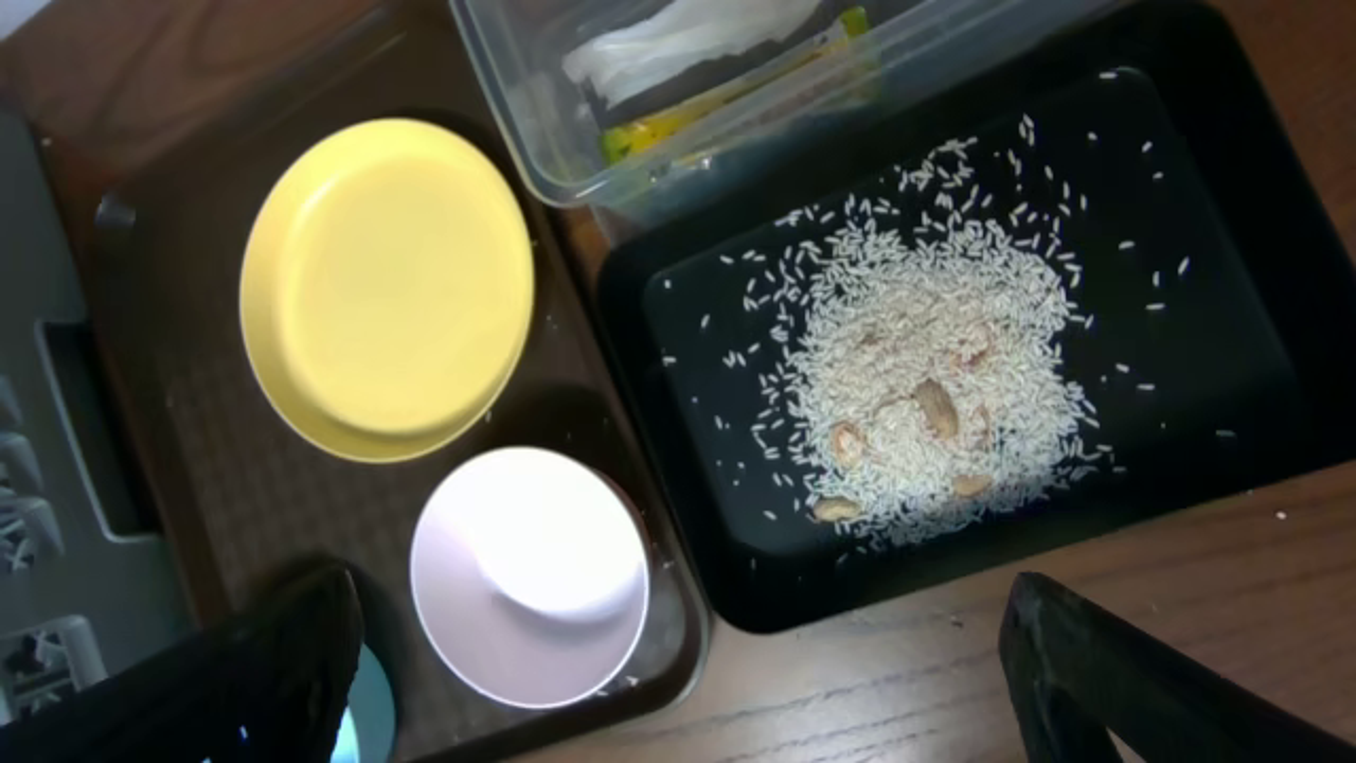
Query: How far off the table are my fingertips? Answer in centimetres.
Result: The tips are 24.6 centimetres up.
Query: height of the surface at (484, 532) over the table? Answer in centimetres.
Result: It's 1.8 centimetres up.
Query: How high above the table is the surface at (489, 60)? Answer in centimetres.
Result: It's 10.2 centimetres up.
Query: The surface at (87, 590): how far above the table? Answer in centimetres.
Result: Its height is 5.5 centimetres.
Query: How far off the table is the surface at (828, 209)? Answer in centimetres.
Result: Its height is 0.0 centimetres.
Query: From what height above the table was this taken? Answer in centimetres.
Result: The camera is at 33.7 centimetres.
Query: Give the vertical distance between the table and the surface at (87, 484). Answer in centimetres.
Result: Its height is 3.7 centimetres.
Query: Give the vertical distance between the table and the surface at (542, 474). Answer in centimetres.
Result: Its height is 1.9 centimetres.
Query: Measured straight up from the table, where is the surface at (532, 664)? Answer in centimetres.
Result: It's 2.8 centimetres up.
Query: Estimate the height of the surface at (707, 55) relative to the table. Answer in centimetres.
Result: Its height is 1.8 centimetres.
